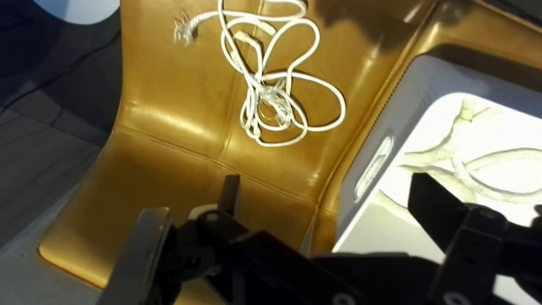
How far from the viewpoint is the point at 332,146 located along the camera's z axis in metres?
0.536

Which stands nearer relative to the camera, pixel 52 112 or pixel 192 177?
pixel 192 177

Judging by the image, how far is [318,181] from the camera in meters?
0.573

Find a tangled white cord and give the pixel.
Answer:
(275,102)

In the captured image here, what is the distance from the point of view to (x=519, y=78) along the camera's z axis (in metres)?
0.436

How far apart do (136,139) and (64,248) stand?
0.724 feet

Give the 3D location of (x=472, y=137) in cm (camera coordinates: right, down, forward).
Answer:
(29.7, -2.3, 45.7)

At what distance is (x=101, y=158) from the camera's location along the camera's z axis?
563mm

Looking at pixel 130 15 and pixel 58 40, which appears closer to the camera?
pixel 130 15

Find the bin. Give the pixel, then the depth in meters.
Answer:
[394,114], 0.419 meters

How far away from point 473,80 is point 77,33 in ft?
5.233

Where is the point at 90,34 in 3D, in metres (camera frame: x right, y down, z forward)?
(-0.810, -0.532, 1.400)

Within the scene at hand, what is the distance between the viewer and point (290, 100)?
0.513 metres

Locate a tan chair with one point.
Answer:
[181,169]

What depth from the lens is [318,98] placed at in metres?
0.502

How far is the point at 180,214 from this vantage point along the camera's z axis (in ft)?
1.751

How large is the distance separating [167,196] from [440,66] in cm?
46.8

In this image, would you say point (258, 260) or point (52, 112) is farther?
point (52, 112)

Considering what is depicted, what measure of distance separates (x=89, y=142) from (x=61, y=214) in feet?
4.646

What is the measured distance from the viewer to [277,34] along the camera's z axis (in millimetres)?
468
